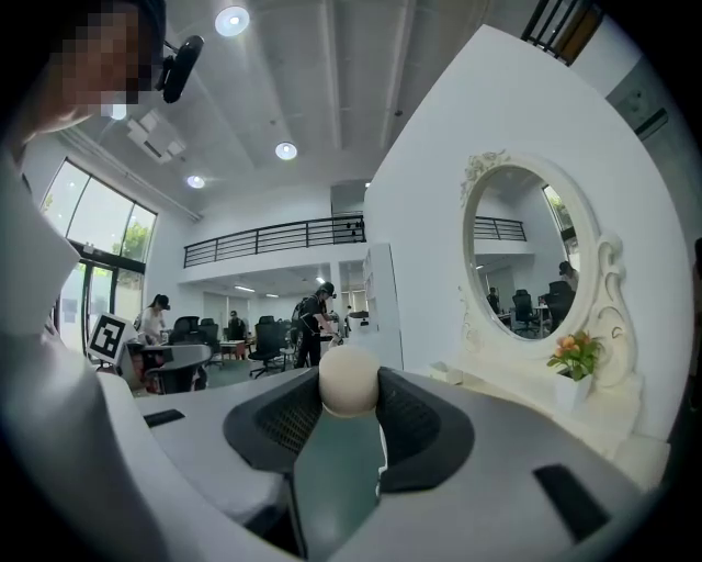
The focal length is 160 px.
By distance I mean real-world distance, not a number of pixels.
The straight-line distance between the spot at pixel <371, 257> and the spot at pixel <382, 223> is sixty-nine centimetres.
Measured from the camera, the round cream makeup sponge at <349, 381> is nine centimetres away.
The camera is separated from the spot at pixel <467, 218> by sixty centimetres.
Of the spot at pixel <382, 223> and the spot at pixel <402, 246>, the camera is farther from the spot at pixel <382, 223>.
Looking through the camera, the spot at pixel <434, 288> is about one hundred three centimetres away.
